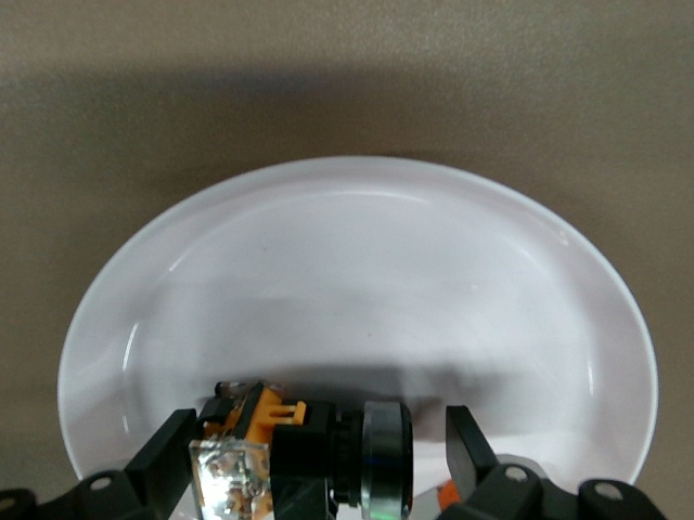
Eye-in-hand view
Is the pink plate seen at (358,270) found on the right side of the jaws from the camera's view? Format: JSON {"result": true}
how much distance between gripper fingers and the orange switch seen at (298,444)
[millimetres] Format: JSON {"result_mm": 40}
